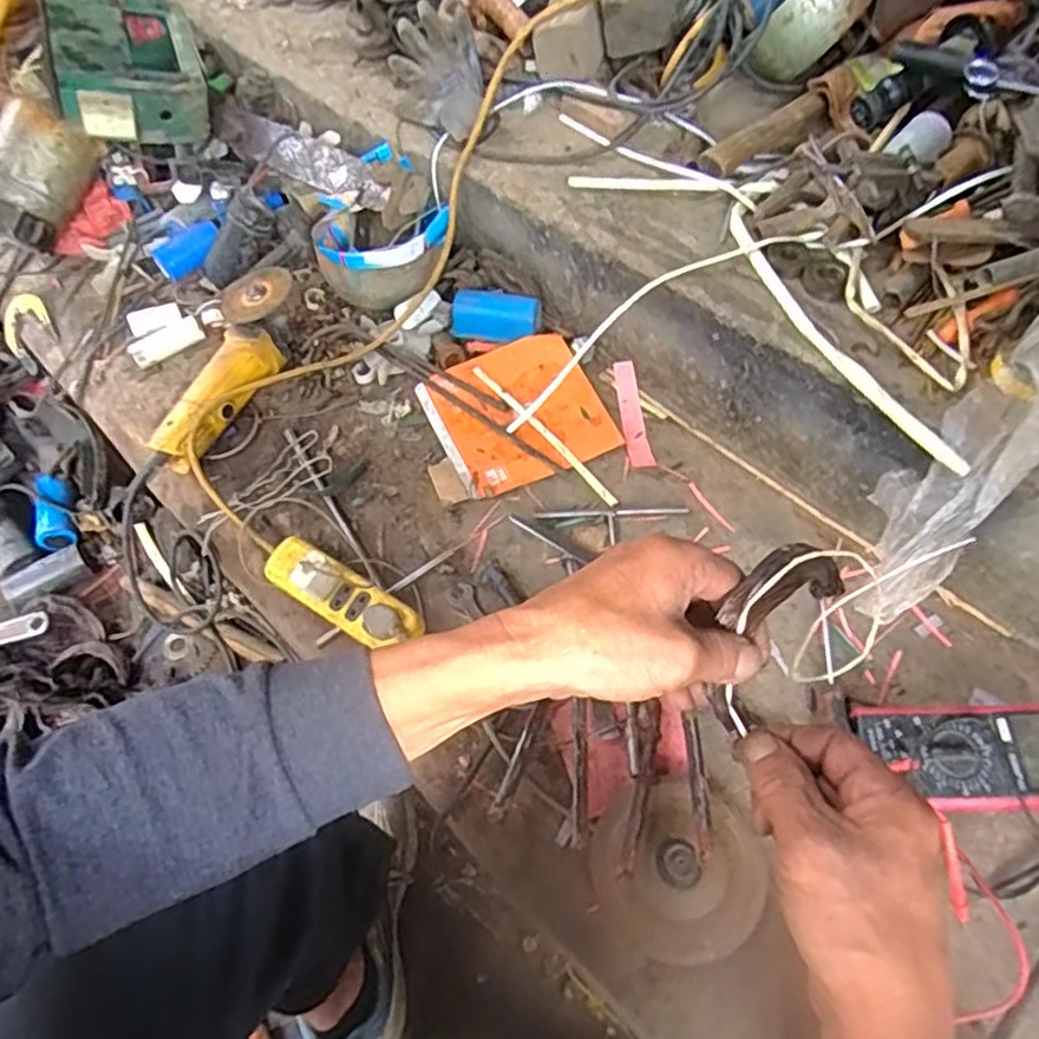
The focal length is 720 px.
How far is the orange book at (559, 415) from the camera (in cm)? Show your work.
Edge pixels: (444, 450), (590, 381)
True size across the line of sight ≈ 20.1 cm
Apparent size = √((590 − 444)² + (450 − 381)²) = 161 px
Distance from the camera = focal length × true size / apparent size = 720 × 20.1 / 161 = 89.9 cm
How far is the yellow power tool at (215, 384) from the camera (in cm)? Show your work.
Edge pixels: (267, 332), (155, 452)
True size across the line of sight ≈ 21.1 cm
Apparent size = √((267 − 155)² + (452 − 332)²) = 164 px
Distance from the camera = focal length × true size / apparent size = 720 × 21.1 / 164 = 92.6 cm
